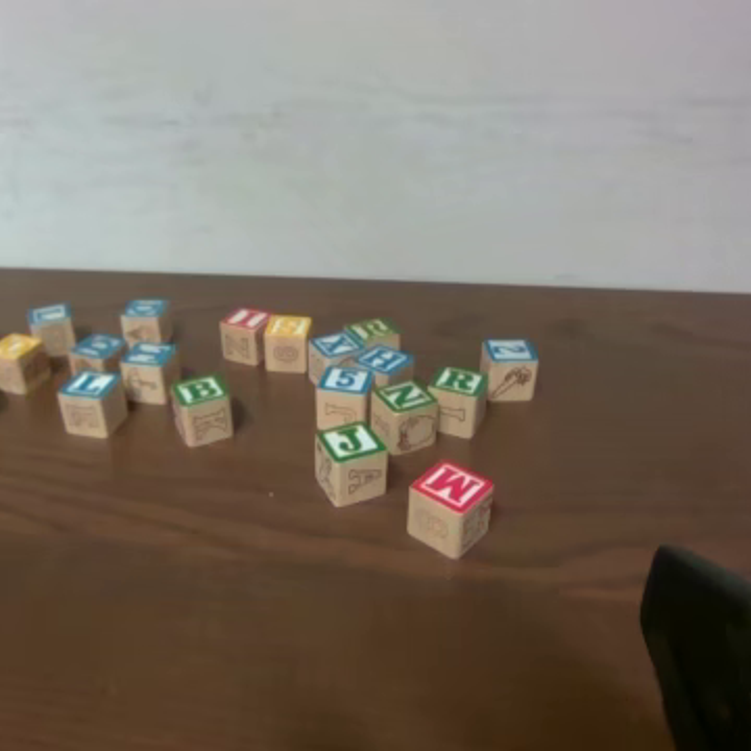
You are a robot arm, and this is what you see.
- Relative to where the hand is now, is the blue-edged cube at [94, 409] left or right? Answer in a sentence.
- With the gripper as reference, the blue-edged cube at [94, 409] sits to the left.
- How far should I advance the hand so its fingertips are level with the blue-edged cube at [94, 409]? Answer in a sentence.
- The fingertips would draw level with the blue-edged cube at [94, 409] after a forward move of 293 mm.
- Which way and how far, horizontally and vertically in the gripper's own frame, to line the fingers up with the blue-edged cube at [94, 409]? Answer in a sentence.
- The in-plane displacement from the gripper axis to the blue-edged cube at [94, 409] amounts to 118 mm to the left and 121 mm down.
